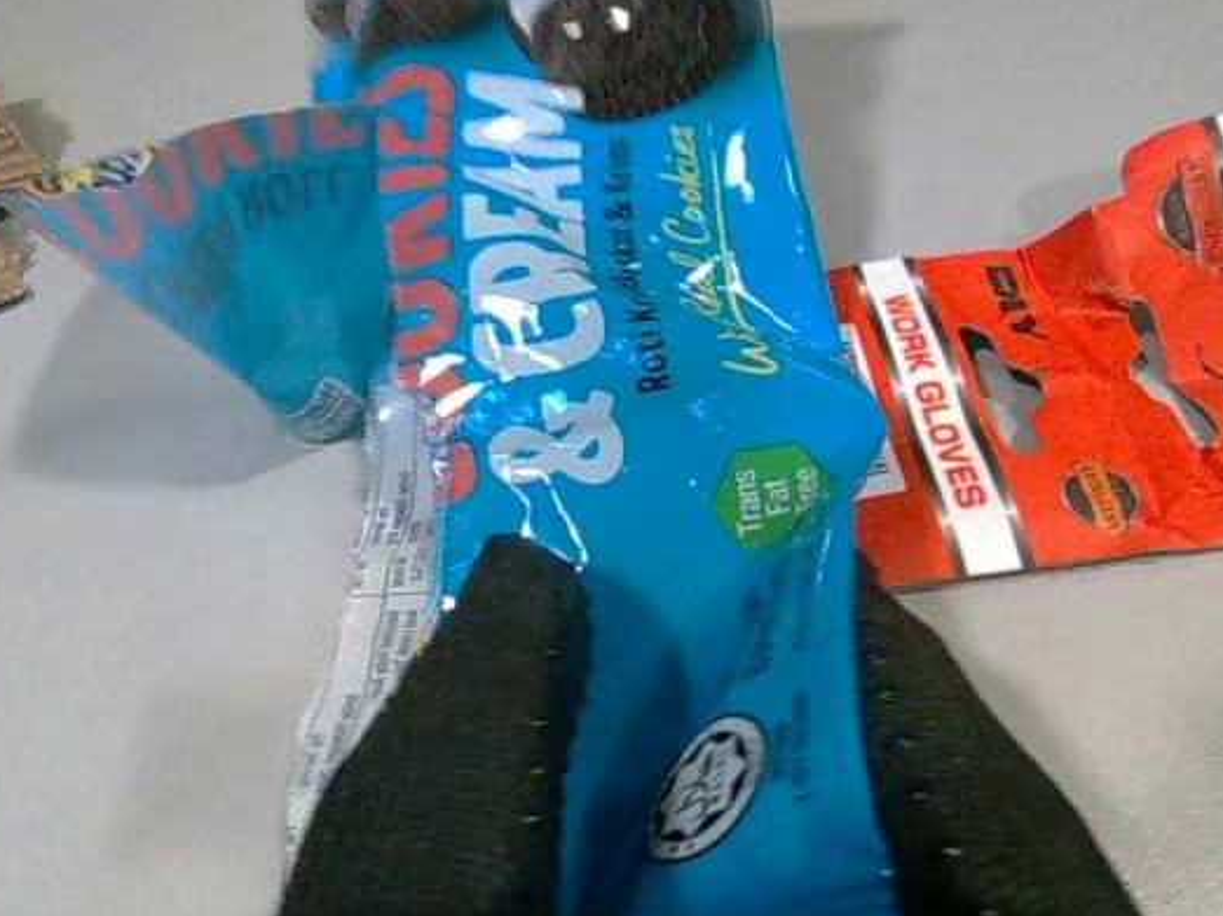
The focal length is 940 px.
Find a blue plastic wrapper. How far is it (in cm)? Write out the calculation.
Location: (617, 336)
Endpoints: (442, 535), (878, 423)
Size in pixels = √((878 − 442)² + (535 − 423)²) = 450 px
Real size ≈ 5.6 cm
Depth = focal length × real size ÷ size in pixels = 940 × 5.6 ÷ 450 = 11.7 cm
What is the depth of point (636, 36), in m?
0.137
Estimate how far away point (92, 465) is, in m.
0.139
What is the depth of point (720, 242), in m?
0.134
